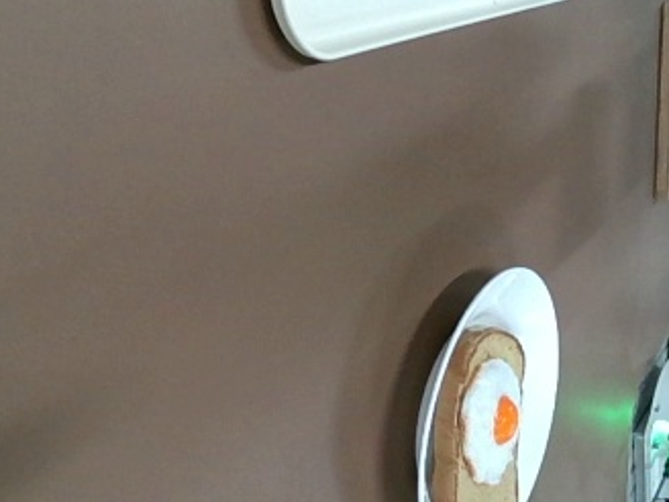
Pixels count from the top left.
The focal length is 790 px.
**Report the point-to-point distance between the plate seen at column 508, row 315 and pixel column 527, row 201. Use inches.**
approx. 4.3 inches

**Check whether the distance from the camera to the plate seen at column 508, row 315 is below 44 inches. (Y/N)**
Y

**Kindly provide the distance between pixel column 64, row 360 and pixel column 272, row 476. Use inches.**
approx. 6.0 inches

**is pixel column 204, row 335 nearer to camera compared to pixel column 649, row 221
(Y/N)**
Y

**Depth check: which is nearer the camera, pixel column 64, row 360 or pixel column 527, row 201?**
pixel column 64, row 360

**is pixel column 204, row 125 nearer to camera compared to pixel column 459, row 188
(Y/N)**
Y

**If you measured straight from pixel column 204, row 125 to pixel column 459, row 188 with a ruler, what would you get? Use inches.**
approx. 9.7 inches

